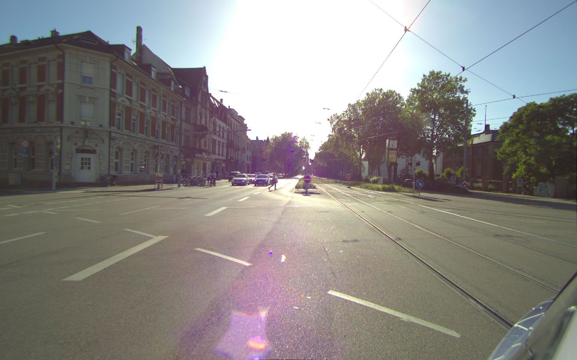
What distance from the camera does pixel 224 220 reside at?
29.3 ft

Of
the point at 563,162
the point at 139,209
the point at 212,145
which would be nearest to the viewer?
the point at 139,209

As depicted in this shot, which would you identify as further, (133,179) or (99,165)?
(133,179)

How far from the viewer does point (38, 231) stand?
6889 millimetres

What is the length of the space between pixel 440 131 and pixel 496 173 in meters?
20.1

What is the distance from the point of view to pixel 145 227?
751cm

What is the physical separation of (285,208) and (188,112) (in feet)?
123

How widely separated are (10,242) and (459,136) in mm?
48125

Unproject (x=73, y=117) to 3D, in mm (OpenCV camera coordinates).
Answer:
(-17547, -4742, 24823)

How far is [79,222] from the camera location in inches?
318

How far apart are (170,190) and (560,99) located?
4647cm

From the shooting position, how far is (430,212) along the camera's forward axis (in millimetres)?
12568

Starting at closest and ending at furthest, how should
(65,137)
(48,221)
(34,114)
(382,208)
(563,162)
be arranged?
1. (48,221)
2. (382,208)
3. (65,137)
4. (34,114)
5. (563,162)

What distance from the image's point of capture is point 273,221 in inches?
350

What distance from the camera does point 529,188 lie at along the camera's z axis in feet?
134

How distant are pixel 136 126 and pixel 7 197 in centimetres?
1708

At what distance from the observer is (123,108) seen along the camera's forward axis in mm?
28424

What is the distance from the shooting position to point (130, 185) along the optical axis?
2611cm

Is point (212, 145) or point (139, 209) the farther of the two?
point (212, 145)

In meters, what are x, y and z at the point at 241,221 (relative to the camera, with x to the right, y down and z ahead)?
(-1.28, 1.28, 8.85)

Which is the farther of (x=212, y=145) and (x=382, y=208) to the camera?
(x=212, y=145)

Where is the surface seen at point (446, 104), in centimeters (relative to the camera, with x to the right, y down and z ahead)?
(2209, -954, 4079)

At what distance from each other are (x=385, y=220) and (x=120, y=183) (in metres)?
26.1
